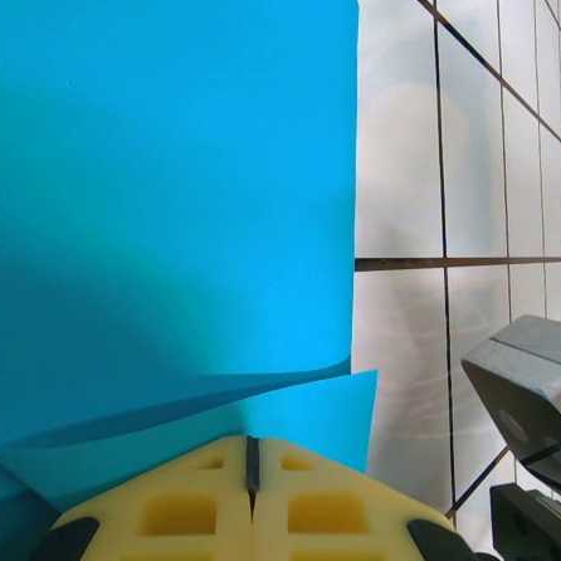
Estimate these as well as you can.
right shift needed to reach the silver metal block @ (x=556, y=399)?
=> yes
